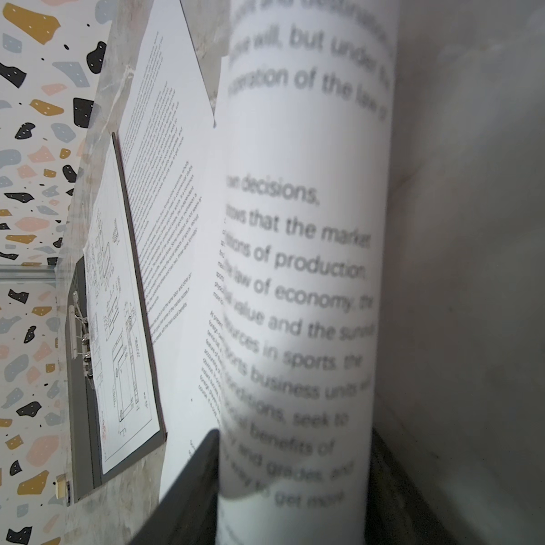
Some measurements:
**Distance the end effector must still advance to draw even with the drawing sheet located at (118,341)?**
18.9 centimeters.

**am i left of the drawing sheet located at (118,341)**
No.

